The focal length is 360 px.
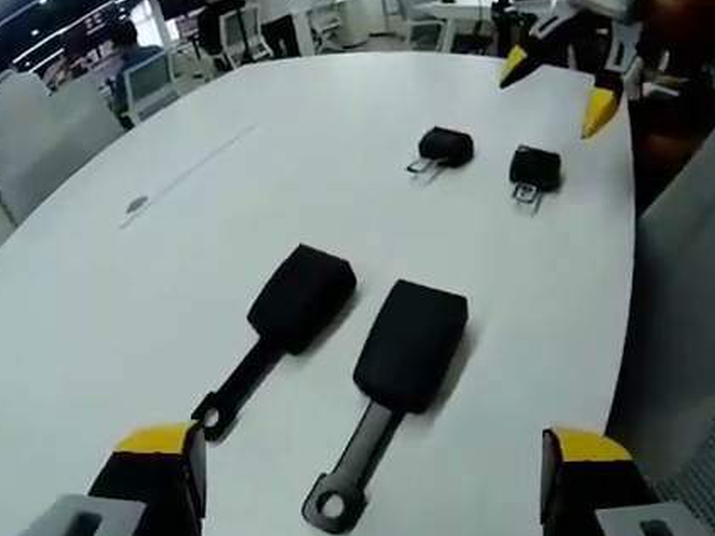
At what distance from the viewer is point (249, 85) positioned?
76.7cm

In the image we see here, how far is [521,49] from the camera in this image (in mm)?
260

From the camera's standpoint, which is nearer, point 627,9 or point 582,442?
point 582,442

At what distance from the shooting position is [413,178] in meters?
0.358

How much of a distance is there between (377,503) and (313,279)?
151 millimetres

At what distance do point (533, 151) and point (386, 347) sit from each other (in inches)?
9.73

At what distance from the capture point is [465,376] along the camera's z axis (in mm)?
209

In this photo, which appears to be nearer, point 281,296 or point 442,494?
point 442,494

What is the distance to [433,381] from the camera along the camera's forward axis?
191mm

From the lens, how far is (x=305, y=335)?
23.6 centimetres

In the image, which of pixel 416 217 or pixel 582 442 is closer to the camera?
pixel 582 442

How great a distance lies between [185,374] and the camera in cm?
24.7

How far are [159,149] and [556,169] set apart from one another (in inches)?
26.40

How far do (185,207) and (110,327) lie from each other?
0.602 feet

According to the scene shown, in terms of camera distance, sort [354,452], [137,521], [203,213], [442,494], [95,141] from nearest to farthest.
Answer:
[137,521]
[442,494]
[354,452]
[203,213]
[95,141]

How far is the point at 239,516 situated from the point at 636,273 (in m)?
0.362

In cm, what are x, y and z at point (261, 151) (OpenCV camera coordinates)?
(-13.7, -16.4, 47.7)

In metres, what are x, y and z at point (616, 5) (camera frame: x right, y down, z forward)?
(0.218, -0.221, 0.182)

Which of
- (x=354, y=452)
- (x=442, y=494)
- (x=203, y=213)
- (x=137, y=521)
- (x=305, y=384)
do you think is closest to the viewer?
(x=137, y=521)

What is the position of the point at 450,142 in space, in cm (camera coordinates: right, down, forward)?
(9.7, -13.1, 35.2)

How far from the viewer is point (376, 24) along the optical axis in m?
3.580

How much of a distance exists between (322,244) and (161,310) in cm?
16.5

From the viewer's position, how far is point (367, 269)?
286mm
